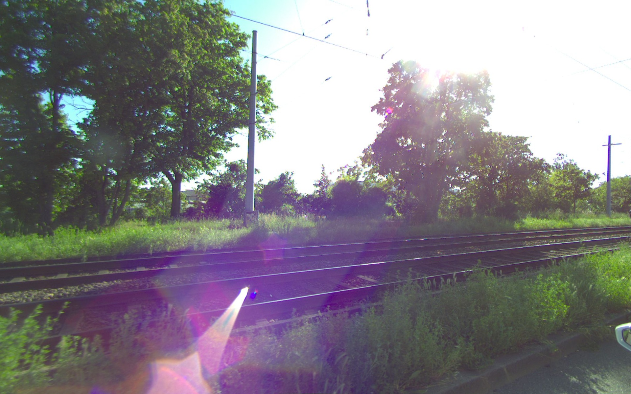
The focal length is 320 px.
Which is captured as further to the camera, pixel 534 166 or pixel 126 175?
pixel 534 166

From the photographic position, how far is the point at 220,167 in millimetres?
29039

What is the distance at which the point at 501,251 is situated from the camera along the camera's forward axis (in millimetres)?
9321

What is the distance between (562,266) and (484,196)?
38.1 m

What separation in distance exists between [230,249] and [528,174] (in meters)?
38.8

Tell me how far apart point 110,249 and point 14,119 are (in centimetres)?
1157

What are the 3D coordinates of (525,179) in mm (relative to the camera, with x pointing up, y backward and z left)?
(2534, -42633, -27396)

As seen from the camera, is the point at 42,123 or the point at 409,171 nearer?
the point at 42,123

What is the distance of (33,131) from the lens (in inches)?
513

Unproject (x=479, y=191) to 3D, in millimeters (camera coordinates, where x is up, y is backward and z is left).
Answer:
(897, -39975, -20023)

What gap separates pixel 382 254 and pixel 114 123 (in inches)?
580

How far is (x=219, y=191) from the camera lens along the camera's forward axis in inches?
995

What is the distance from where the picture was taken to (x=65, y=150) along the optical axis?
12798 mm

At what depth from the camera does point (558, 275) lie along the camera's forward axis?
16.1 feet

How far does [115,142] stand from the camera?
14.4m

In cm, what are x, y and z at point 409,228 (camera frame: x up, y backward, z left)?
(-116, -1332, -377)

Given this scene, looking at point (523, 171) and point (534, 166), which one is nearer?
point (523, 171)

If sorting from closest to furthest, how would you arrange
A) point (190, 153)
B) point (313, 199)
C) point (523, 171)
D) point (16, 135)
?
1. point (16, 135)
2. point (190, 153)
3. point (313, 199)
4. point (523, 171)

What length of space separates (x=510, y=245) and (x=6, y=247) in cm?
1297

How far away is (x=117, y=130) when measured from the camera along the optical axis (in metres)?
15.9

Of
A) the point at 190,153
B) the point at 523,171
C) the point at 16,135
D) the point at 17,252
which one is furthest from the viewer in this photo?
the point at 523,171

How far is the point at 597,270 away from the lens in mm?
5122

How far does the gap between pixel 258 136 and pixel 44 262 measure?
16.1 metres
